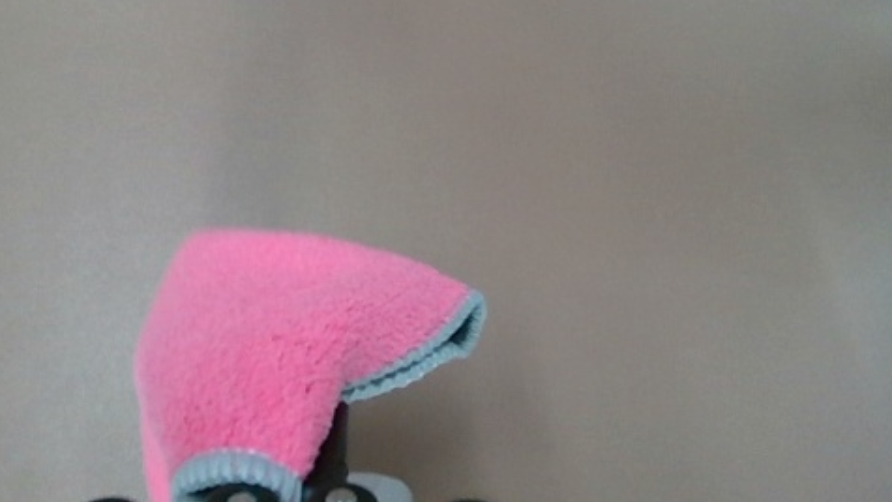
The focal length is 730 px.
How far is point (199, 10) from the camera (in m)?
0.49
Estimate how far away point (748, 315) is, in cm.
45.4
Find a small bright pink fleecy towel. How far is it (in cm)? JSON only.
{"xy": [270, 328], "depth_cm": 15.4}
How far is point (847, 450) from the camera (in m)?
0.43
